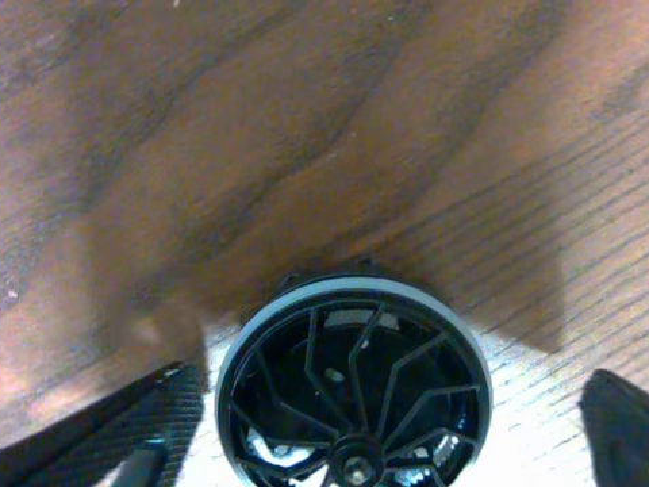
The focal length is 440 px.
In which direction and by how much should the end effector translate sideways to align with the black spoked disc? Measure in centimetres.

0.6 cm left

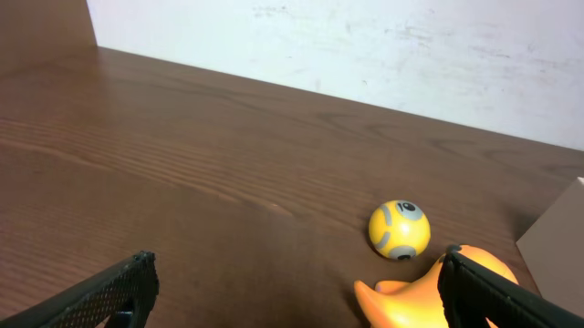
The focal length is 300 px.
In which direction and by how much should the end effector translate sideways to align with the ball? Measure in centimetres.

9.8 cm right

